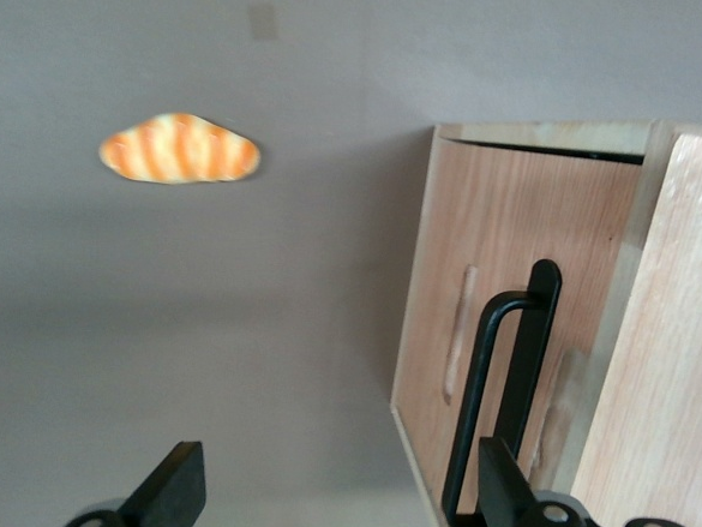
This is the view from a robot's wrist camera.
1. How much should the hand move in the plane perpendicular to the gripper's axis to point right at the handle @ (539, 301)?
Right 106 mm / up 21 mm.
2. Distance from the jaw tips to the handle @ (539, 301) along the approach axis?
102 mm.
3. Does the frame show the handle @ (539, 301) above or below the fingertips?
Above.
